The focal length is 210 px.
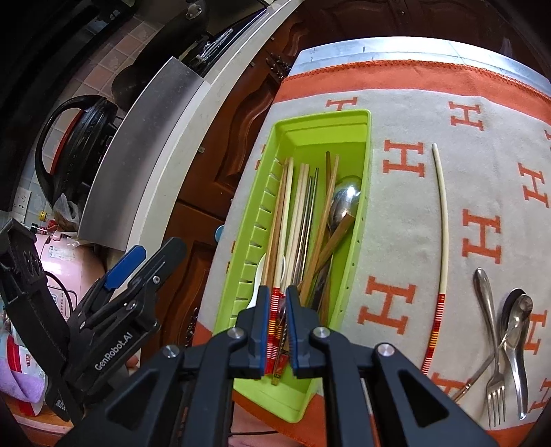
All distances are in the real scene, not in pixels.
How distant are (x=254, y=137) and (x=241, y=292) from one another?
0.33m

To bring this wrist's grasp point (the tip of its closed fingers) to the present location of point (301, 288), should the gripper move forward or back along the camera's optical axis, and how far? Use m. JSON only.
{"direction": "forward", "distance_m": 0.069}

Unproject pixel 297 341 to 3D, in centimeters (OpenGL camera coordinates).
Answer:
(0.9, -4.2, -7.7)

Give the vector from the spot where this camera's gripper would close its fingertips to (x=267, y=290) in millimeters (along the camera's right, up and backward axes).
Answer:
(-6, 6, 14)

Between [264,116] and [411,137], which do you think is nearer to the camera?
[411,137]

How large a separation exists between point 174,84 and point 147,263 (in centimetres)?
33.8

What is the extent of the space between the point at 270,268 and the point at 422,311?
151 millimetres

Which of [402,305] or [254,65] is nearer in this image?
[402,305]

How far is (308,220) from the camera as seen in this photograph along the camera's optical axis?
21.8 centimetres

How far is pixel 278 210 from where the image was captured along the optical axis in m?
0.23

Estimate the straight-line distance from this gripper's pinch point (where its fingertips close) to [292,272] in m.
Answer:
0.08

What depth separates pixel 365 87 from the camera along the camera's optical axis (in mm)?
223

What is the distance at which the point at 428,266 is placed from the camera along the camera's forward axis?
0.482 feet

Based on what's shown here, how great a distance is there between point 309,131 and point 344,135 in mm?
43

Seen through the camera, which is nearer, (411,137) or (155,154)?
(411,137)

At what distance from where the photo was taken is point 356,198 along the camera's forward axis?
186 mm

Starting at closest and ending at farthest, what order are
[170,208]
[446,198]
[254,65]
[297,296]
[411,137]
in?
[297,296], [446,198], [411,137], [170,208], [254,65]

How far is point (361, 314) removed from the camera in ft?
0.56

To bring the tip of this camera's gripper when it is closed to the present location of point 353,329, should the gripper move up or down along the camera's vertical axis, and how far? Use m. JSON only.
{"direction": "down", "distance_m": 0.047}

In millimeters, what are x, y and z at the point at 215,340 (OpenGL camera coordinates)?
(-24, -41, -74)

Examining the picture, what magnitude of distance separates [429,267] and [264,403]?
19.1cm

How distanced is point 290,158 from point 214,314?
0.22 metres

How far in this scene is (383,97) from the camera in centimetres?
20.5

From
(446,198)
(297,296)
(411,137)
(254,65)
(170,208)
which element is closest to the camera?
(297,296)

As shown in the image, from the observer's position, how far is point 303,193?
0.23 m

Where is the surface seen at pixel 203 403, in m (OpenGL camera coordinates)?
(-0.021, -0.047, -0.043)

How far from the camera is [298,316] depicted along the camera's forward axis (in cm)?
9.3
